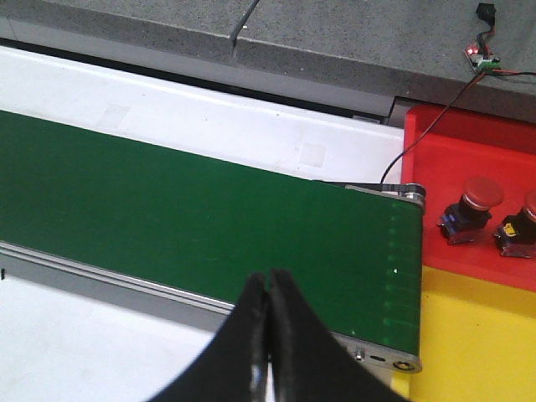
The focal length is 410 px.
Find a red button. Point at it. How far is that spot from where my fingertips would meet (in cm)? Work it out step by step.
Where the fingertips would meet: pixel (272, 303), depth: about 11.7 cm
Red button: pixel (482, 193), depth: about 40.1 cm
Ahead = object depth - fingertip depth = 40.1 - 11.7 = 28.4 cm
Right of the fingertips: about 20.5 cm
Down from the fingertips: about -3.1 cm
Total distance = sqrt(ahead^2 + right^2 + down^2) = sqrt(28.4^2 + 20.5^2 + (-3.1)^2) = 35.2 cm
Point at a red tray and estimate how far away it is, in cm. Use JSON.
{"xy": [470, 144], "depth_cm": 54.5}
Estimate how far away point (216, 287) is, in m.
0.338
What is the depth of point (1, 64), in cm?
62.1
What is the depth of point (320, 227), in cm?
37.7
